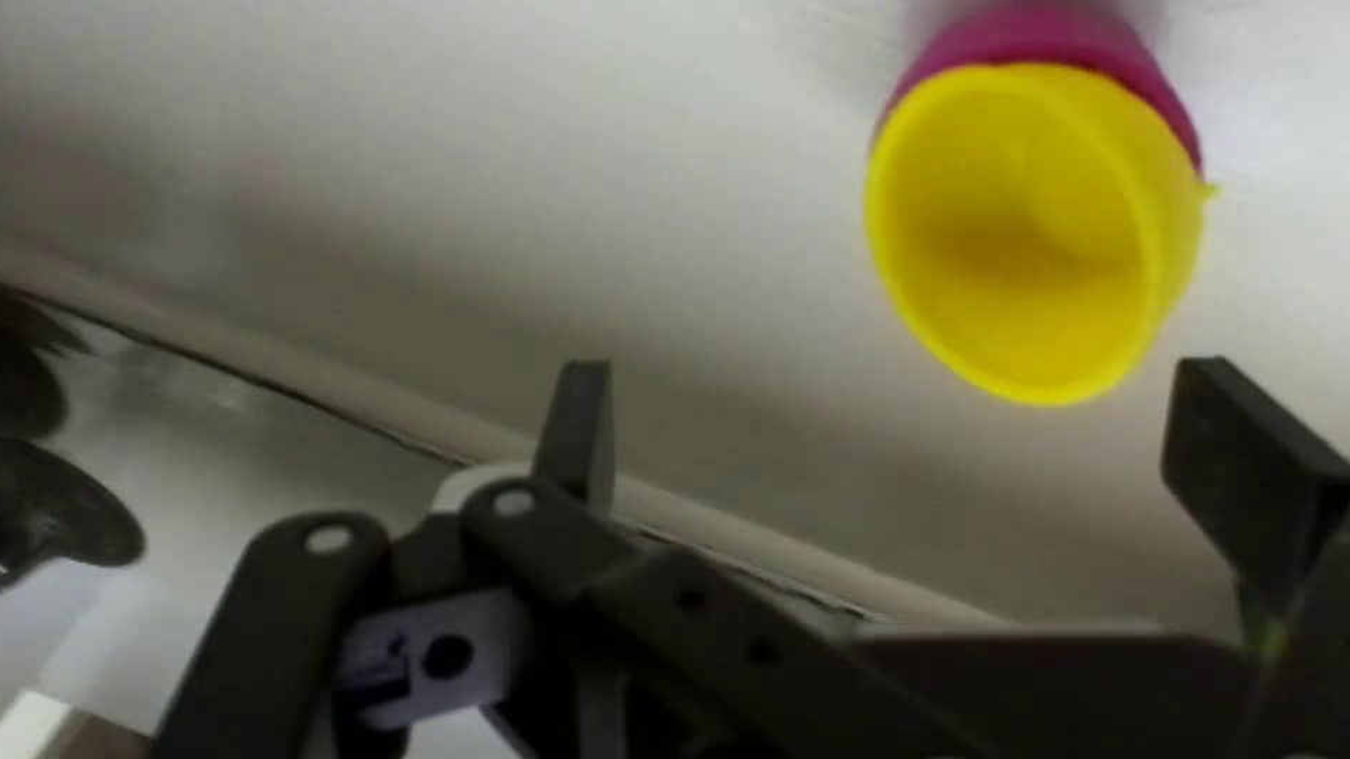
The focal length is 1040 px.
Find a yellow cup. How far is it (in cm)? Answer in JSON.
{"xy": [1036, 190], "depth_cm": 18.0}
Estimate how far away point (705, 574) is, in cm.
9.5
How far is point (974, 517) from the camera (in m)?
0.30
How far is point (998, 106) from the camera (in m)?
0.17
